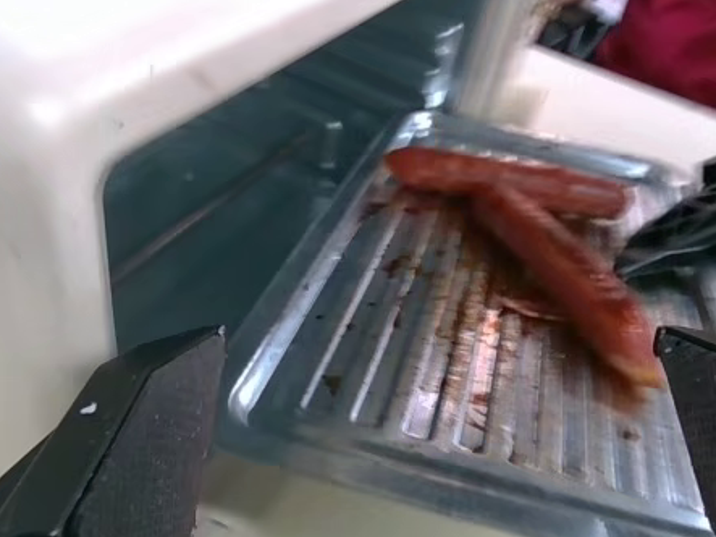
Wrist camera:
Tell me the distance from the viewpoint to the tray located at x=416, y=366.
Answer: 17.8 cm
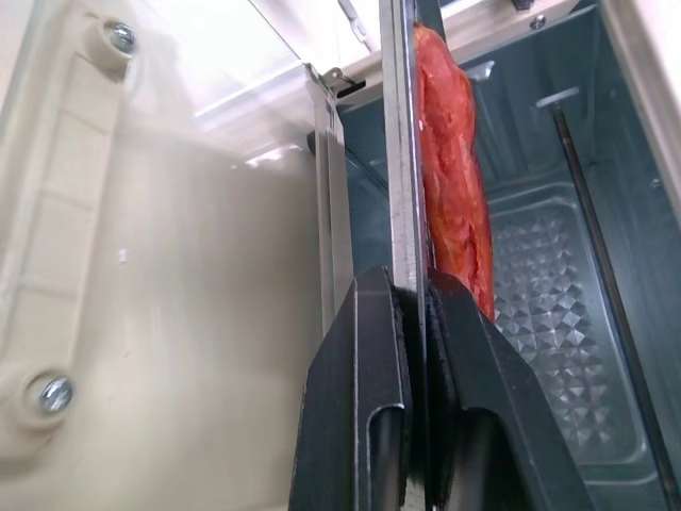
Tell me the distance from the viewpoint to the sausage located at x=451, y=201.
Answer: 10.6 cm
